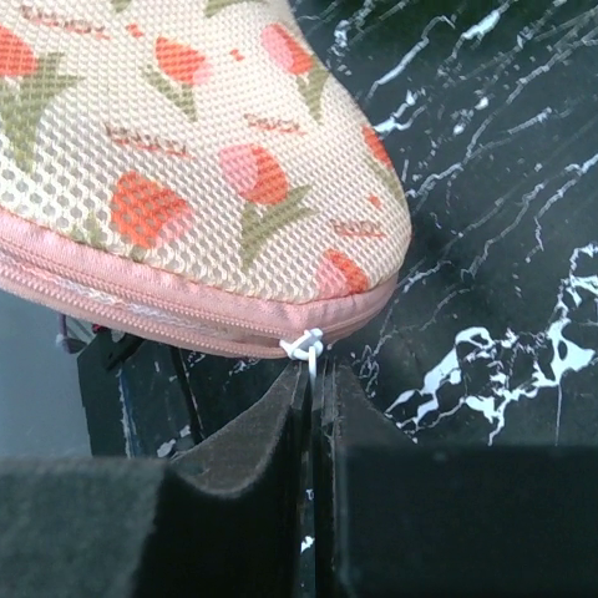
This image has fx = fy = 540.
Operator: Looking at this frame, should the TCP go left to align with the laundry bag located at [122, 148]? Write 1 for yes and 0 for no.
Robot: 1
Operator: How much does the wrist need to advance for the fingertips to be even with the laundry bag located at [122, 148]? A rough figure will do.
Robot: approximately 0.03 m
